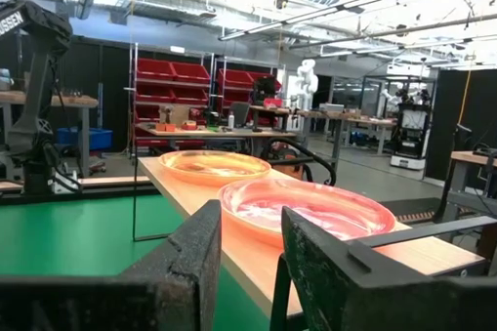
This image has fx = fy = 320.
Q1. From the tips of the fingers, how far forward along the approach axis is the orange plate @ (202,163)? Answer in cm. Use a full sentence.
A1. Depth-wise, along the approach, the orange plate @ (202,163) lies in front of the fingers by 36.3 centimetres.

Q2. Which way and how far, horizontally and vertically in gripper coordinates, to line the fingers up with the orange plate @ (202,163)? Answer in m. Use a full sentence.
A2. The gripper should go 0.034 metres to the left and 0.127 metres down.

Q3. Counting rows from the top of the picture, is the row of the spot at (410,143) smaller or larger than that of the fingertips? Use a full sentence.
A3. The row number is smaller for the spot at (410,143).

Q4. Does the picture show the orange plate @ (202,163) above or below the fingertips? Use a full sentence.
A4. The orange plate @ (202,163) appears above the fingertips in the picture.

